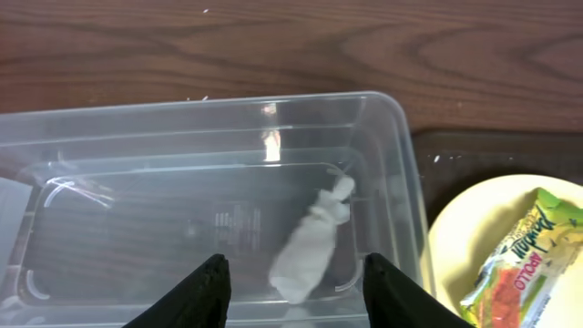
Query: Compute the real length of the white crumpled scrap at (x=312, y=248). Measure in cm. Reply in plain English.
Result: I'd say 10.9 cm.
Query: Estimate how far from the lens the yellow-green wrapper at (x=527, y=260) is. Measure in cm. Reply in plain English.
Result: About 22.6 cm.
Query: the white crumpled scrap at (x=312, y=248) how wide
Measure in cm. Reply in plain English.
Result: Around 3.5 cm, I'd say.
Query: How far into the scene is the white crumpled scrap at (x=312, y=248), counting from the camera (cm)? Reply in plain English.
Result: 24.1 cm, roughly.
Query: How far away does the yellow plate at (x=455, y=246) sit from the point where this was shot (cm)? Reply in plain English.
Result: The camera is 23.4 cm from the yellow plate at (x=455, y=246).
